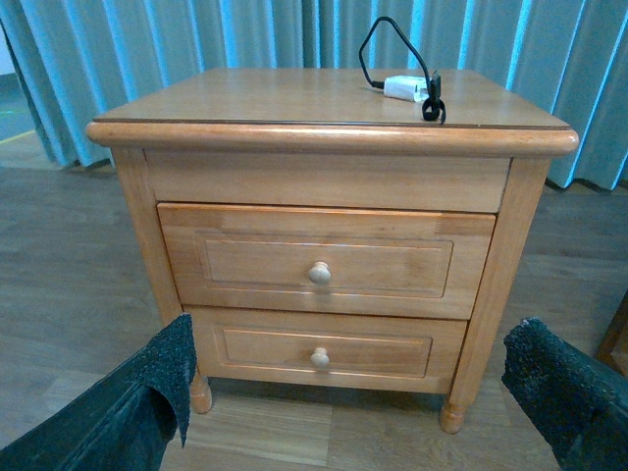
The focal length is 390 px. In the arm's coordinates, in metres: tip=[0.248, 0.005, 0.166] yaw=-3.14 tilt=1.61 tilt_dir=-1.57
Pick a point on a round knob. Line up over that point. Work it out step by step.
Round knob: pixel (319, 274)
Spot straight below the gripper: below the picture
Gap right in the picture ~ -0.009 m
Gap up in the picture ~ 0.296 m
Picture right, in the arm's axes = (cos(yaw), sin(yaw)) = (cos(-3.14), sin(-3.14)) = (-1.000, -0.002)
Picture up, in the arm's axes = (-sin(yaw), cos(yaw)) = (0.002, -1.000)
Move = gap right * picture right + gap up * picture up = -0.009 * (-1.000, -0.002) + 0.296 * (0.002, -1.000) = (0.010, -0.296) m
Target = tip + move = (0.248, 0.005) + (0.010, -0.296) = (0.258, -0.291) m
Distance to move = sqrt(0.010**2 + (-0.296)**2) = 0.296 m
Lined up to begin with (within 0.02 m)? 0.296 >= 0.02, so no
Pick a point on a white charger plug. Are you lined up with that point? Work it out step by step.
White charger plug: pixel (405, 88)
Spot straight below the gripper: below the picture
Gap right in the picture ~ 0.098 m
Gap up in the picture ~ 0.407 m
Picture right, in the arm's axes = (cos(yaw), sin(yaw)) = (cos(-3.14), sin(-3.14)) = (-1.000, -0.002)
Picture up, in the arm's axes = (-sin(yaw), cos(yaw)) = (0.002, -1.000)
Move = gap right * picture right + gap up * picture up = 0.098 * (-1.000, -0.002) + 0.407 * (0.002, -1.000) = (-0.097, -0.407) m
Target = tip + move = (0.248, 0.005) + (-0.097, -0.407) = (0.151, -0.402) m
Distance to move = sqrt((-0.097)**2 + (-0.407)**2) = 0.418 m
Lined up (within 0.02 m)? 0.418 >= 0.02, so no
